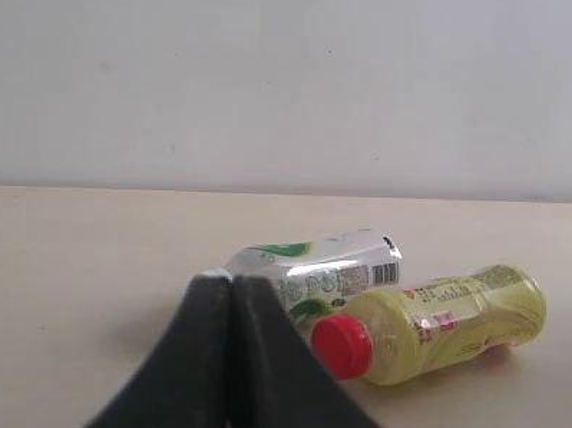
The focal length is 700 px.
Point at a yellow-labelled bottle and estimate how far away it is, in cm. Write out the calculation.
Location: (390, 337)
Opposite edges: (420, 286), (437, 368)
Size in pixels = √((437 - 420)² + (368 - 286)²) = 84 px
Actual size ≈ 5.6 cm
Depth = focal length × actual size / size in pixels = 700 × 5.6 / 84 = 46.7 cm
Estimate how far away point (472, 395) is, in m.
0.497
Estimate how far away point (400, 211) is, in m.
0.810
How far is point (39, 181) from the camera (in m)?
0.720
